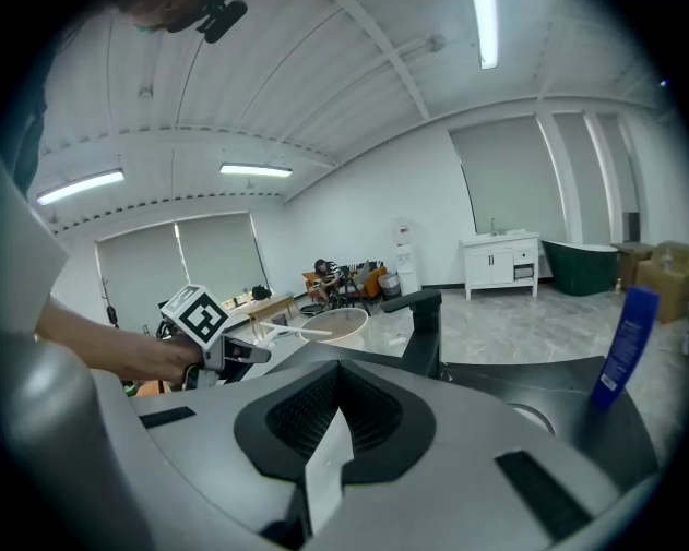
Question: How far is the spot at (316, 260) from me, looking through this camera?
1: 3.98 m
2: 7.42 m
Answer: 1

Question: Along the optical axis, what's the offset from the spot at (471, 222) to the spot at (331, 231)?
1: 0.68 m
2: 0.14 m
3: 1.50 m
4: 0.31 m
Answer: 3

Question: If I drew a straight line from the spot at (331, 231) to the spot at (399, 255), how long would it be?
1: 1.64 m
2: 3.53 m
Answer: 1

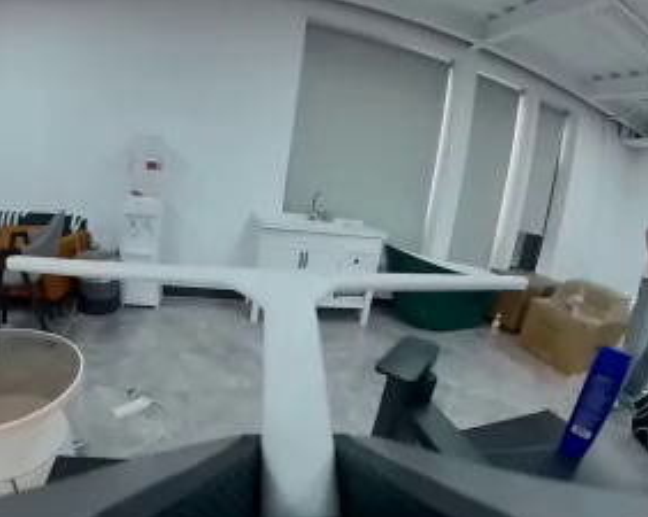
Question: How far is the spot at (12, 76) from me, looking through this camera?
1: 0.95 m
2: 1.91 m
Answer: 2

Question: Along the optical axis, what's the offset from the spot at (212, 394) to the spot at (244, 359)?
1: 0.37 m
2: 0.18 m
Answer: 1

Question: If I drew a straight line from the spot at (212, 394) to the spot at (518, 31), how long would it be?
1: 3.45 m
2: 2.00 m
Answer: 1

